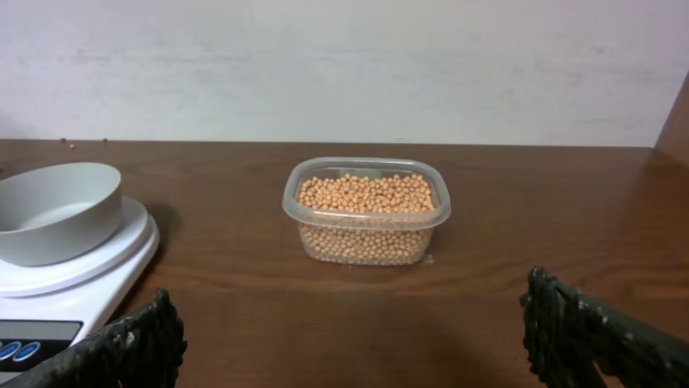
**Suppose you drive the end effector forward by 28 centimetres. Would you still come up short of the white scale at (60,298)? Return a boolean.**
false

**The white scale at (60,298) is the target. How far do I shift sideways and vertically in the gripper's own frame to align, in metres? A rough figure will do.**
Aligning the claw with the white scale at (60,298) in the gripper frame takes 0.23 metres to the left and 0.13 metres down.

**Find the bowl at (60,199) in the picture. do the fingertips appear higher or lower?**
The fingertips are lower in the picture.

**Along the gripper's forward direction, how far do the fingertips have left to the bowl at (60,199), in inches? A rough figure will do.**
The fingertips would draw level with the bowl at (60,199) after a forward move of 10 inches.

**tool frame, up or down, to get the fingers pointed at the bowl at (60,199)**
In the tool frame, the vertical direction toward the bowl at (60,199) is down.

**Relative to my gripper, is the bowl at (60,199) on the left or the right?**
Relative to my fingers, the bowl at (60,199) is on my left.

